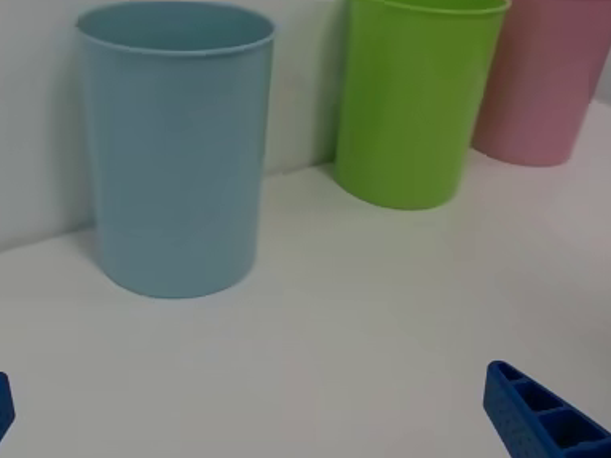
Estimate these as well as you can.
Prompt: Compared to 7.7 centimetres, is the light blue bin seen at [176, 118] wider? Return a boolean.
Response: True

Prompt: Of the lime green bin seen at [415, 80] and the light blue bin seen at [176, 118], which lies nearer to the camera?
Response: The light blue bin.

Prompt: What size is the light blue bin seen at [176, 118] along its longest edge? A rough figure will do. Write numbers in words.
Response: Twenty-seven centimetres.

